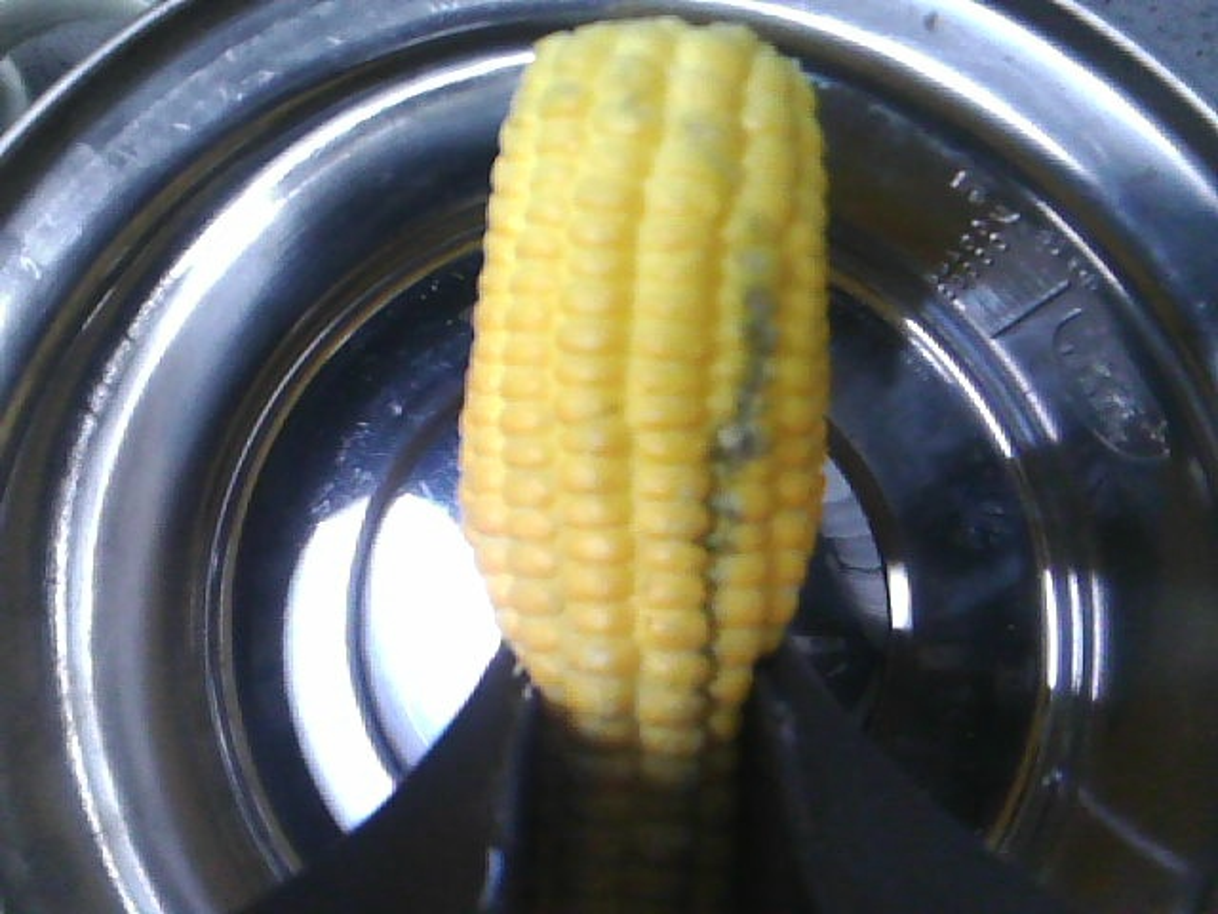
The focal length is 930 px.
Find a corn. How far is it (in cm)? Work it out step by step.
Pixel: (649, 385)
Edges: (461, 463), (821, 463)
Size in the image = 821 − 461 = 360 px
Physical size ≈ 3.9 cm
Distance = focal length × physical size / size in the image = 930 × 3.9 / 360 = 10.1 cm
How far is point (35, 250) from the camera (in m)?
0.149
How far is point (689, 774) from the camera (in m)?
0.081
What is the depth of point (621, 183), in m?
0.093
